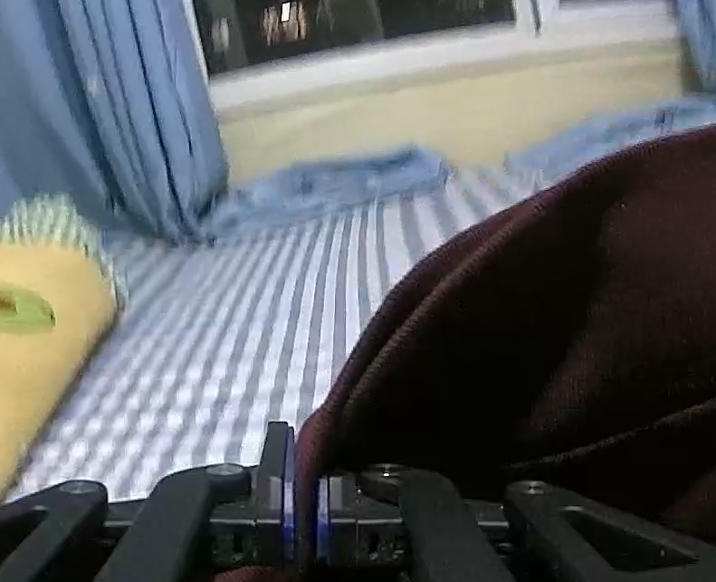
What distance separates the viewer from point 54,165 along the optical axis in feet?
4.473

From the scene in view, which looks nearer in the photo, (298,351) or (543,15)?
(298,351)

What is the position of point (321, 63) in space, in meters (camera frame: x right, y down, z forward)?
(-0.075, -0.502, 1.426)

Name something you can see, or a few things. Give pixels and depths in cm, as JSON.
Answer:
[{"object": "bed", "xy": [225, 338], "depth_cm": 81.4}]

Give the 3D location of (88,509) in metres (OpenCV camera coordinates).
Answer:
(-0.037, 0.031, 0.084)

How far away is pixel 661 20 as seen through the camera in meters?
1.407

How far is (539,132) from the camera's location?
1.480 metres

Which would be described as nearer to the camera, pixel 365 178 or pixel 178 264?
pixel 178 264

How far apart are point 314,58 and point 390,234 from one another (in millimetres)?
603

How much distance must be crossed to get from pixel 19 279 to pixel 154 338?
0.198m

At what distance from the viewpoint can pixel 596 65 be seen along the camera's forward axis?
4.701 feet

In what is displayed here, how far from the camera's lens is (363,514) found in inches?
3.80

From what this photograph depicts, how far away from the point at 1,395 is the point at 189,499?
584 millimetres

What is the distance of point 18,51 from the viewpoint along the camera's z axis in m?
1.234

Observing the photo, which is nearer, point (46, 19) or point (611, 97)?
point (46, 19)

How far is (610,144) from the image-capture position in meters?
1.332

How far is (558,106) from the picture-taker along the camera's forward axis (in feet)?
4.795

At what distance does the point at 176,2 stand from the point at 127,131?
28.9 centimetres
